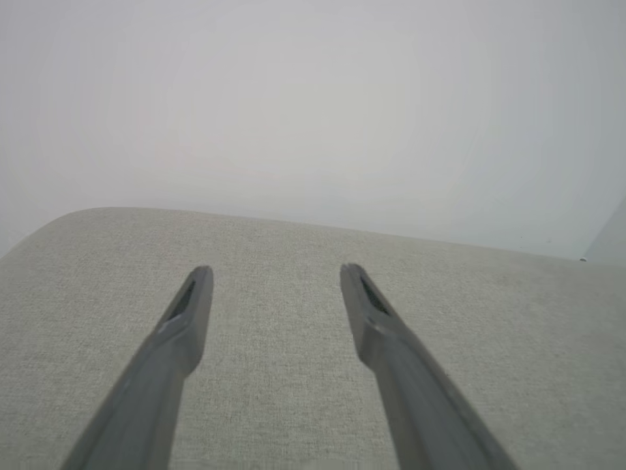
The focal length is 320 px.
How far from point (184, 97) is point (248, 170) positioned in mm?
162

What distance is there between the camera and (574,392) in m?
0.272

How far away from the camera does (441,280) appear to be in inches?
14.89

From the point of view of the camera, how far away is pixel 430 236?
2.305 feet

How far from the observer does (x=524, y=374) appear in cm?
27.7

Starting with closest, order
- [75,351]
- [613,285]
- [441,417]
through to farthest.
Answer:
[441,417], [75,351], [613,285]

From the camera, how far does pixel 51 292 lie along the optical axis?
0.270 meters

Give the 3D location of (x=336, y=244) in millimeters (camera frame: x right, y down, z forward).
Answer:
(29, 12, 415)

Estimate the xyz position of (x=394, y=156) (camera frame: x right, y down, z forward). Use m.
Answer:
(0.148, -0.144, 0.602)

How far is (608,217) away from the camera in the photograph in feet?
2.419

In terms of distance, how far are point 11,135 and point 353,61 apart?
0.606 metres

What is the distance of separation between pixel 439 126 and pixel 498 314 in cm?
36.5

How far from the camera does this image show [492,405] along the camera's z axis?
24.7 centimetres

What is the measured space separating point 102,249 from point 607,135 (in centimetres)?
86.8

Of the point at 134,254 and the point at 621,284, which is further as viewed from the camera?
the point at 621,284

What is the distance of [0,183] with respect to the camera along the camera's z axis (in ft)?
1.766

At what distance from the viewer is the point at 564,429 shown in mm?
242

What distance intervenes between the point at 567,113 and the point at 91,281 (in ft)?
2.565

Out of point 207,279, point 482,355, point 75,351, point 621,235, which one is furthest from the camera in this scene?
point 621,235

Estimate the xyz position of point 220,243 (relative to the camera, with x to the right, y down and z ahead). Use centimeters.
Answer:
(-11.0, 1.0, 37.1)

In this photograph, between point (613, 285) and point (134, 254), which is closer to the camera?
point (134, 254)

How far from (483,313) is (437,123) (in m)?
0.368

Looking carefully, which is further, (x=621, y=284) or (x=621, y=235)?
(x=621, y=235)
